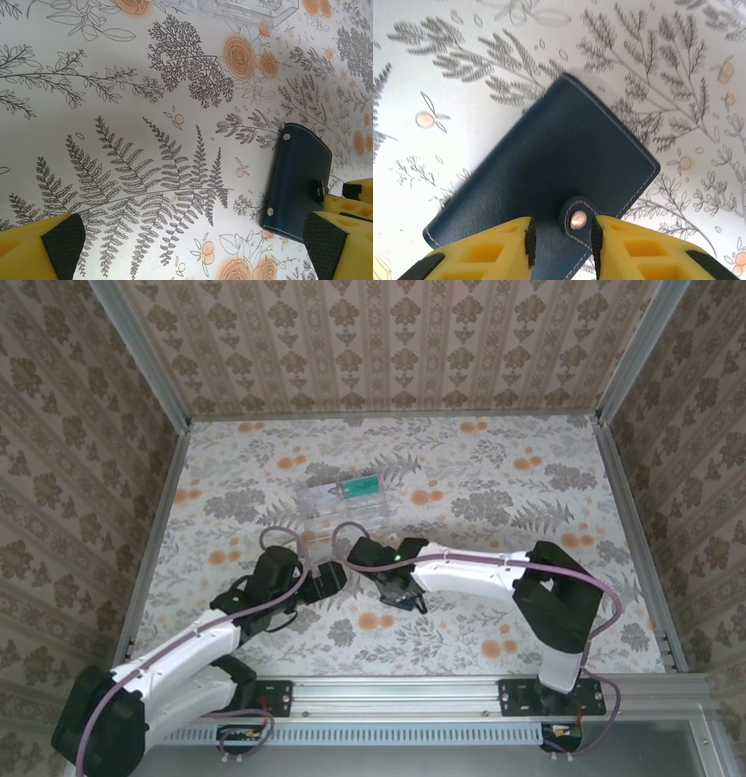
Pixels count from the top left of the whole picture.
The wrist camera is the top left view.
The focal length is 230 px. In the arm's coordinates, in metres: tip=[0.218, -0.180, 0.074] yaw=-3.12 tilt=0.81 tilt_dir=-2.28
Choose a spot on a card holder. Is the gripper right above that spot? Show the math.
Card holder: pixel (294, 180)
Going straight down, the gripper lands at: (136, 204)
Error right in the picture ≈ 0.145 m
Error up in the picture ≈ 0.009 m
Picture right, in the arm's axes = (cos(yaw), sin(yaw)) = (cos(-3.12), sin(-3.12)) = (-1.000, -0.022)
Picture up, in the arm's axes = (-sin(yaw), cos(yaw)) = (0.022, -1.000)
Move = error right * picture right + error up * picture up = 0.145 * (-1.000, -0.022) + 0.009 * (0.022, -1.000) = (-0.145, -0.012) m
Goal = tip + move = (0.218, -0.180) + (-0.145, -0.012) = (0.073, -0.192) m
Distance to move = sqrt((-0.145)^2 + (-0.012)^2) = 0.145 m
Lined up (within 0.02 m)? 0.145 >= 0.02, so no
